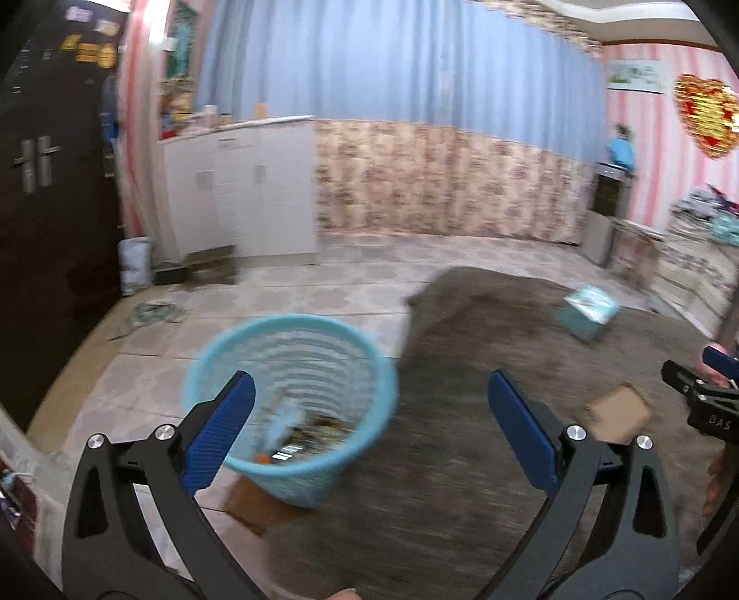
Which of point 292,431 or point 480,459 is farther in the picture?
point 292,431

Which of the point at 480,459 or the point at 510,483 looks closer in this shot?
the point at 510,483

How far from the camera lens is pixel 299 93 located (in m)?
1.648

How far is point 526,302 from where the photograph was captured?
0.452m

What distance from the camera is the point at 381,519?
0.175 metres

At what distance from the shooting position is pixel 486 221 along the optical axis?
2.440 meters

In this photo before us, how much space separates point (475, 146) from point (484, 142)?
0.333 ft

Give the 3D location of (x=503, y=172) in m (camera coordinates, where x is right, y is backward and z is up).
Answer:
(1.214, -2.198, 1.092)

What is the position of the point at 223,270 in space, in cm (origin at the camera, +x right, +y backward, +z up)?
(-88.3, -158.3, 14.4)

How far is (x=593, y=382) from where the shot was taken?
290 mm

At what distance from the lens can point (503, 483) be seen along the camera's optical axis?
0.194 meters

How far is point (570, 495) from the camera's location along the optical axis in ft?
0.130

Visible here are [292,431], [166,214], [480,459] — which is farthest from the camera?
[166,214]

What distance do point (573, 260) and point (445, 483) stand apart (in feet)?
9.203

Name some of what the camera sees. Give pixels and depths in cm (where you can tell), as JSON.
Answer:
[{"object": "tiled floor", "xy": [323, 281], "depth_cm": 161.0}, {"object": "blue mesh basket", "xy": [365, 364]}, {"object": "brown rug", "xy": [462, 484], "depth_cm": 19.8}]

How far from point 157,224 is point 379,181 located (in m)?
1.685

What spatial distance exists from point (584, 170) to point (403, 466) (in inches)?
125.85

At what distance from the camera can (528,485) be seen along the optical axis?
18.6 cm
